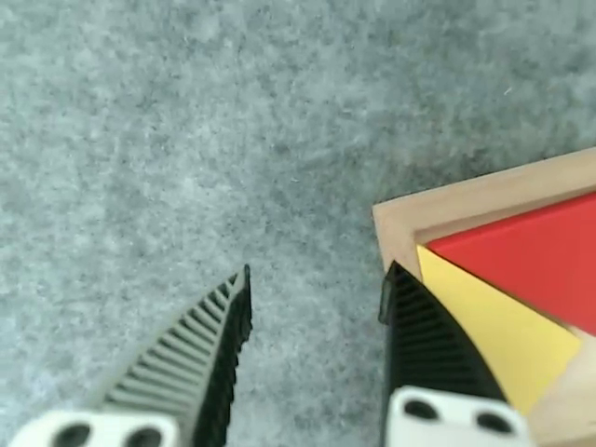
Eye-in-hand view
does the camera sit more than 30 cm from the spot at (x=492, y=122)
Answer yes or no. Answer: no
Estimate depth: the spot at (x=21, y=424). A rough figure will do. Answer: 15 cm
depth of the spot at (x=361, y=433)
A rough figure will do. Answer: 16 cm
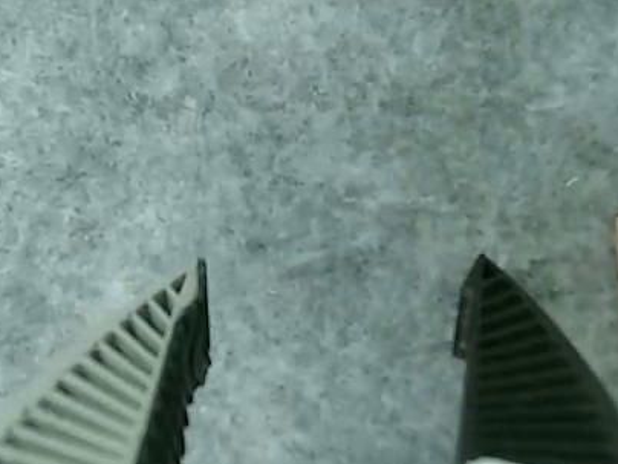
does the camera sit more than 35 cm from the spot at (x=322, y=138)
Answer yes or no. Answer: no
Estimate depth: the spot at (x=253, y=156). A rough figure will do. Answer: 15 cm
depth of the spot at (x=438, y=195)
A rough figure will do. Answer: 16 cm
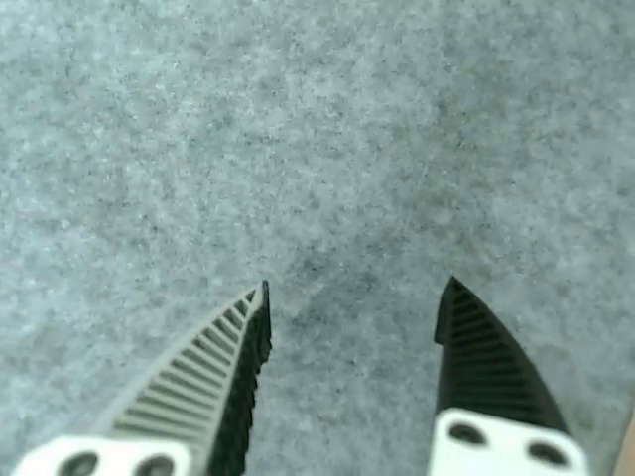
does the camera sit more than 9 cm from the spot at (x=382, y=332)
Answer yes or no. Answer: yes
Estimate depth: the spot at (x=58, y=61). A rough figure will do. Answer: 14 cm
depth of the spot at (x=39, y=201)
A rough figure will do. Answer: 15 cm
